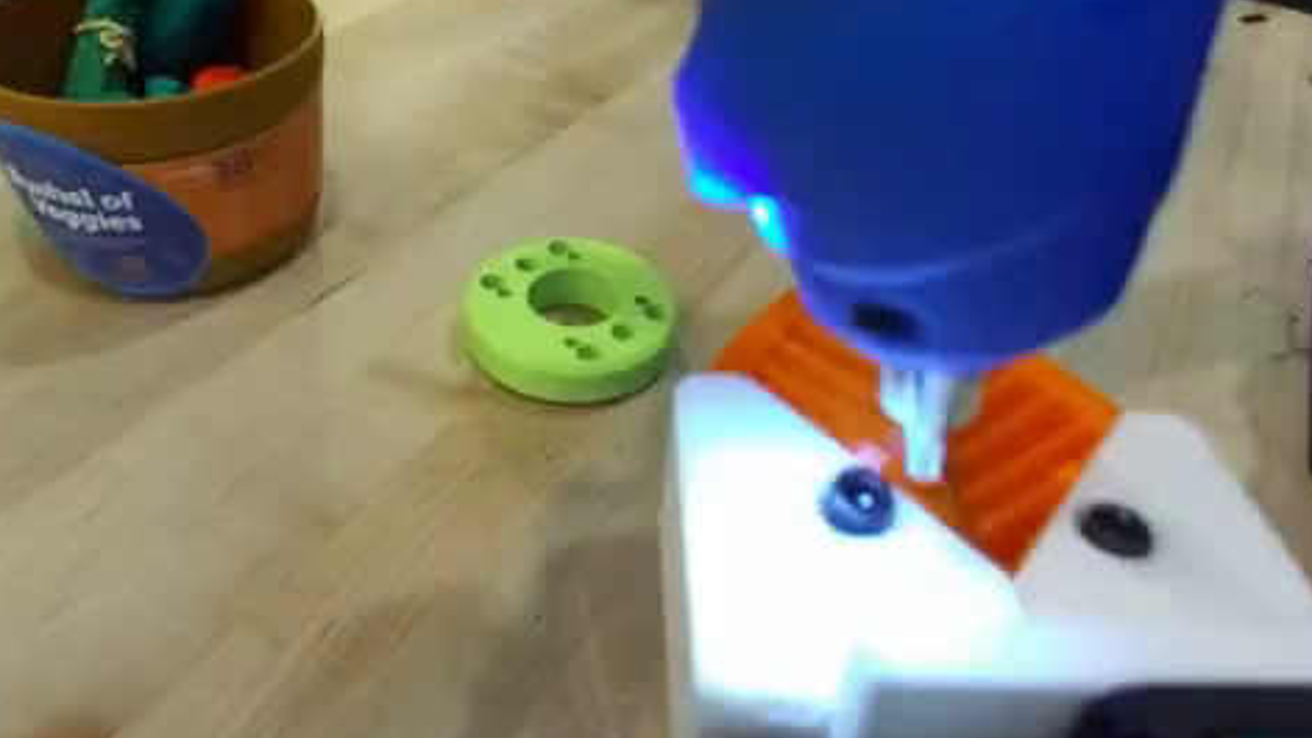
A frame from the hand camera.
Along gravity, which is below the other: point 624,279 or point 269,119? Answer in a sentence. Point 624,279 is lower.
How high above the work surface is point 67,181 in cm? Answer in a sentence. Its height is 6.4 centimetres.
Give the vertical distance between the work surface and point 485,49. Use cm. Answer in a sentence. It's 0.0 centimetres up.
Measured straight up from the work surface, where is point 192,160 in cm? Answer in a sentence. Its height is 7.2 centimetres.
